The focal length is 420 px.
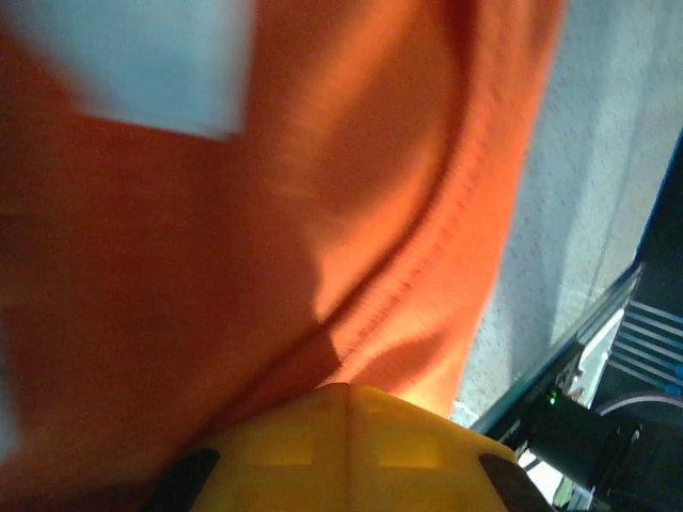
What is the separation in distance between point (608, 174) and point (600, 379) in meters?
0.47

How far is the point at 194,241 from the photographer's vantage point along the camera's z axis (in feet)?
0.27

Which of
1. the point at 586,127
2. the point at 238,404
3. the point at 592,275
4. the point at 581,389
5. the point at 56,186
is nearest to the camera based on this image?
the point at 56,186

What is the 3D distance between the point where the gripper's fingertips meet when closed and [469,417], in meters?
0.22

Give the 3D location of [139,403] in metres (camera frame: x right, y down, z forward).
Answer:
(-0.040, 0.030, 0.082)

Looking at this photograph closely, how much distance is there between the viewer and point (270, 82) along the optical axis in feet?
0.29

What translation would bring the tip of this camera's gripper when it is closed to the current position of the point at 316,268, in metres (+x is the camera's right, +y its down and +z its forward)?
(-0.008, -0.031, 0.015)

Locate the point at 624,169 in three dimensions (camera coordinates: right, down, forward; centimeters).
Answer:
(23.2, -7.1, 33.6)

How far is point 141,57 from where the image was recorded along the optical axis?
0.233 feet

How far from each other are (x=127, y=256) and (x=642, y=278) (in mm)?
666

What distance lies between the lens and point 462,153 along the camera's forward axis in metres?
0.14

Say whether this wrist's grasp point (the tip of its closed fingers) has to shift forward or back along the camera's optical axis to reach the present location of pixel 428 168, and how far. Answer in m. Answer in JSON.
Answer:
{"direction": "forward", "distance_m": 0.039}

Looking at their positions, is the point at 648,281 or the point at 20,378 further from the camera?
the point at 648,281

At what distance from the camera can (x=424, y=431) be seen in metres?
0.07

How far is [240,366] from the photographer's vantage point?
0.313 feet

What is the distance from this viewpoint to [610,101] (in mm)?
260

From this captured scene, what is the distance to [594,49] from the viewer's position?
0.710 ft

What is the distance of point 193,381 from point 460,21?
0.12m

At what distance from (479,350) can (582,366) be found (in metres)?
0.33

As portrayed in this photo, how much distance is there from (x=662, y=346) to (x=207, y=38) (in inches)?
27.52

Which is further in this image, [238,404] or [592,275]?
[592,275]

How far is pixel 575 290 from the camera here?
1.183 feet

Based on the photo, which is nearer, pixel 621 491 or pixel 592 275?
pixel 621 491

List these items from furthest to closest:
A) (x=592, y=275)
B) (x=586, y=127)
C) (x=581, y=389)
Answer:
(x=581, y=389)
(x=592, y=275)
(x=586, y=127)

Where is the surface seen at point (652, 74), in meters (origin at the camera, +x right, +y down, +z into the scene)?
(0.227, -0.132, 0.299)

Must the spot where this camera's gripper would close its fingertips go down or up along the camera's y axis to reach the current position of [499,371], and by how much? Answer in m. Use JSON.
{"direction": "down", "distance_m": 0.048}
